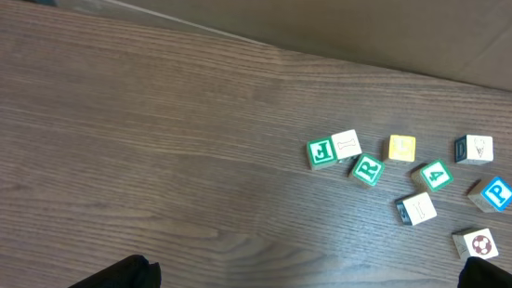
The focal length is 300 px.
**From the wrist camera view, is the yellow cube seen at (x=400, y=144) on the gripper's left side? Return a boolean.**
False

**After a 4 in push forward along its pointing axis, is the end effector still shy of the yellow cube seen at (x=400, y=144)? Return a boolean.**
True

